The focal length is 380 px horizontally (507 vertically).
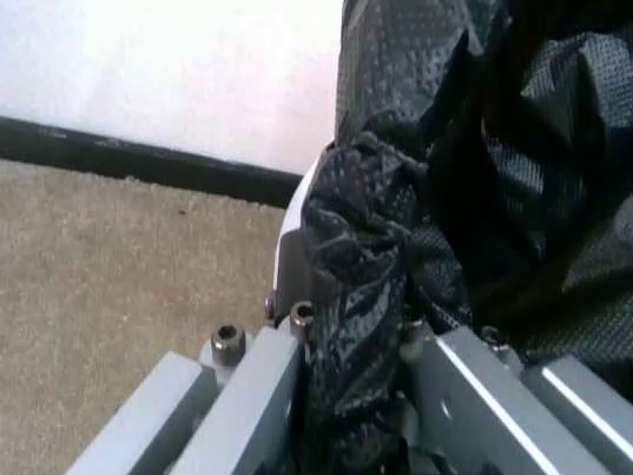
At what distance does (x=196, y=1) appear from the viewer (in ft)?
1.19

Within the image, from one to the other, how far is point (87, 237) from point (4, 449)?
18.8cm

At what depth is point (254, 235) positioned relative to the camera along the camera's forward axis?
52.7 centimetres

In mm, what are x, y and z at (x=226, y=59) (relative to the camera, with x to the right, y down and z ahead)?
(-98, -146, 406)

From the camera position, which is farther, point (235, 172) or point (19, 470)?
point (235, 172)

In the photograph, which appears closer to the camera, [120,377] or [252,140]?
[120,377]

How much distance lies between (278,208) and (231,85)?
16.7 cm

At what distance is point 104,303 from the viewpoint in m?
0.43

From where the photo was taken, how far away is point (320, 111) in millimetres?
456

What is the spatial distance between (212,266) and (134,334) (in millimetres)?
111

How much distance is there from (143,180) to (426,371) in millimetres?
505

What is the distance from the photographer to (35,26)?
1.215 feet

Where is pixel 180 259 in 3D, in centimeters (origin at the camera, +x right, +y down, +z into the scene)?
(-17.5, 2.1, 48.3)

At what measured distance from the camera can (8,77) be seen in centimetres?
40.7

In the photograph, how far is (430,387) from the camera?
8.8 centimetres

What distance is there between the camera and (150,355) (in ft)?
1.39

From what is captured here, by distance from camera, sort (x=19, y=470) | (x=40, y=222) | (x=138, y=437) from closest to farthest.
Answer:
(x=138, y=437) → (x=19, y=470) → (x=40, y=222)

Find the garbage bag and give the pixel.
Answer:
(354,327)
